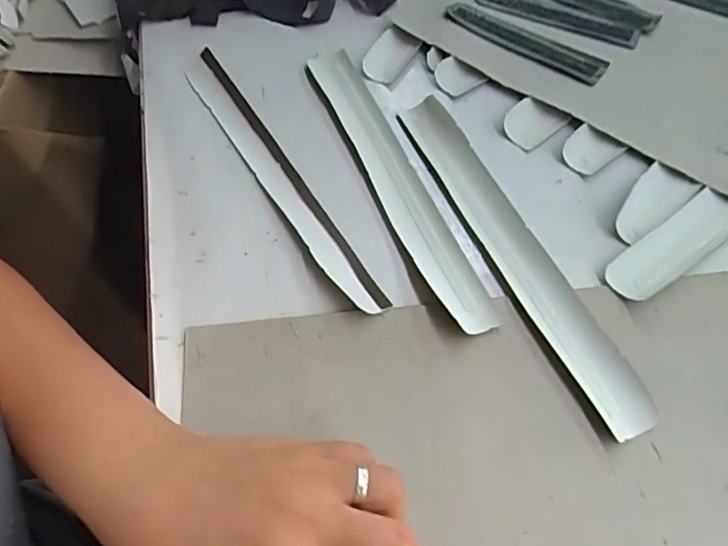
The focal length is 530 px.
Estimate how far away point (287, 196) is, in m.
0.352
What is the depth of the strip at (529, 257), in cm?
32.5
